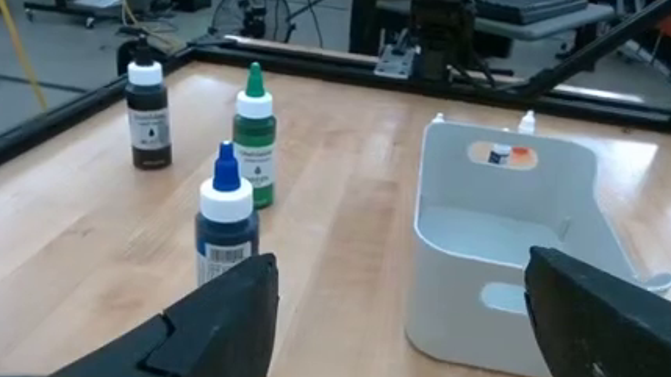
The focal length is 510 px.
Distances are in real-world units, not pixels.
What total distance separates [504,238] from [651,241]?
0.453 feet

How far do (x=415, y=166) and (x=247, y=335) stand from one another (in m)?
0.455

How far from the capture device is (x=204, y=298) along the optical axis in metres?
0.082

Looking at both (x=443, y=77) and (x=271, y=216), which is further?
(x=443, y=77)

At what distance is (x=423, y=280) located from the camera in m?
0.277

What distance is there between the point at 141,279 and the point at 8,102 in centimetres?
271.1

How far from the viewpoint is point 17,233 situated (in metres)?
0.376

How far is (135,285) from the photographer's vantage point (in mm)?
338

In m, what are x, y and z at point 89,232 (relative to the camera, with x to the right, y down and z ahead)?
(-0.184, 0.033, 0.385)

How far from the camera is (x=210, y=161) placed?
49.6 centimetres

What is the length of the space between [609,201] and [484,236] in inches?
6.75

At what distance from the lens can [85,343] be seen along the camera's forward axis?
294mm

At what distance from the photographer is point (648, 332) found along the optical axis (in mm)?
67

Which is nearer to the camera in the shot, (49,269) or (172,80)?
(49,269)

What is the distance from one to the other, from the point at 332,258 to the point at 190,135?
25.1 centimetres

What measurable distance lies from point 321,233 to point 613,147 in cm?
42.7

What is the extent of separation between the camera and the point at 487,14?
0.947 m

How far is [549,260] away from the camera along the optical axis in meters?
0.095

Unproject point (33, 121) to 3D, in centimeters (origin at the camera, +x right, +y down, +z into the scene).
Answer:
(-29.9, -6.7, 50.7)

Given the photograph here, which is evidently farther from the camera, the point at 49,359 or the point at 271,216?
the point at 271,216

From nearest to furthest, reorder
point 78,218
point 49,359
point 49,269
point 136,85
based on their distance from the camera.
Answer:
point 49,359 → point 49,269 → point 78,218 → point 136,85

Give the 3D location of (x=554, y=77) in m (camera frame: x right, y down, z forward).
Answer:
(0.309, -0.157, 0.699)

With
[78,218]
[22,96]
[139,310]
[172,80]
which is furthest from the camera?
[22,96]
